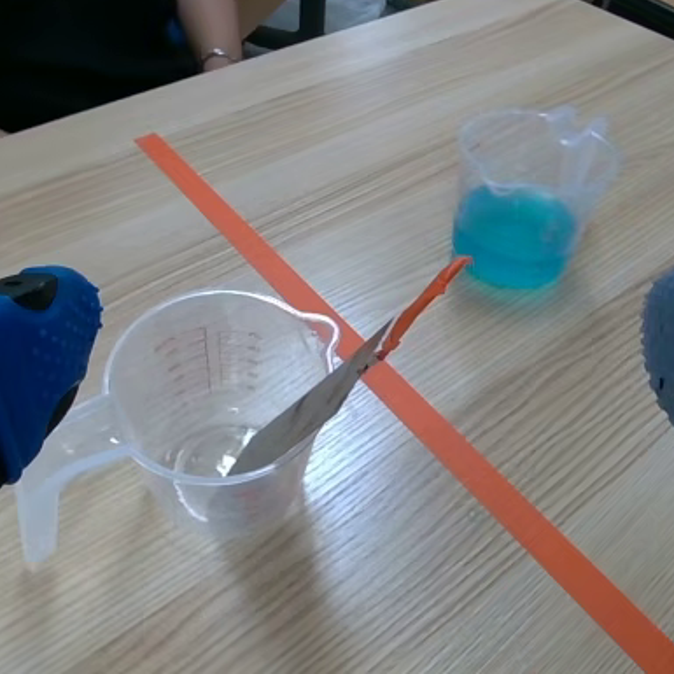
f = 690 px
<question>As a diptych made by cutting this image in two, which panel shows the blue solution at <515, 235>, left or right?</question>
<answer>right</answer>
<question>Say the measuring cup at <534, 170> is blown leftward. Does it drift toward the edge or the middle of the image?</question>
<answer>the middle</answer>
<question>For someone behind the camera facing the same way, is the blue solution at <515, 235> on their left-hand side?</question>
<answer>no</answer>
